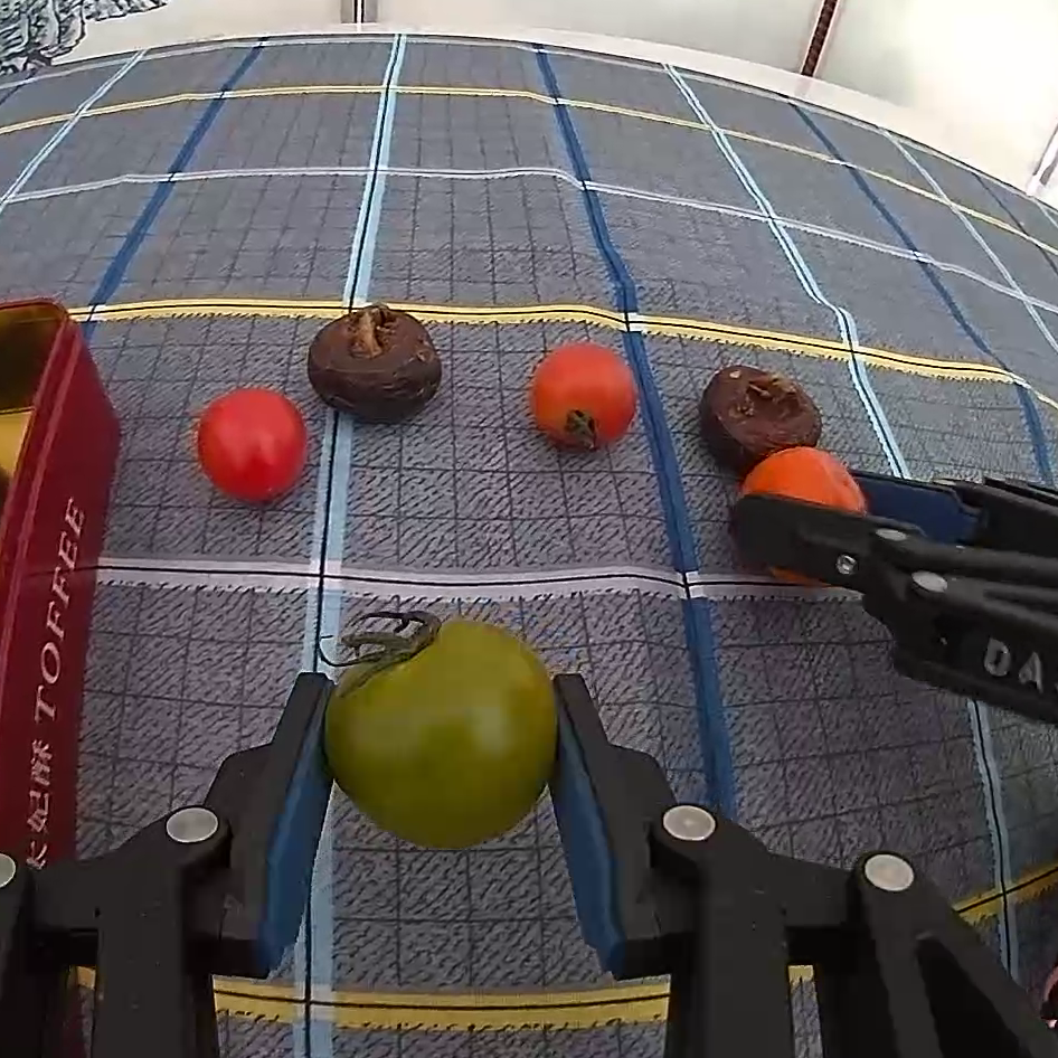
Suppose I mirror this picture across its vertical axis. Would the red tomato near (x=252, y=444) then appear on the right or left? Right
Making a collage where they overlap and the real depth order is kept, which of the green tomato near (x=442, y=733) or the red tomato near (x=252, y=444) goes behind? The red tomato
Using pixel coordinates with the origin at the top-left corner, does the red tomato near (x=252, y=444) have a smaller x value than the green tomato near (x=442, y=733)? Yes
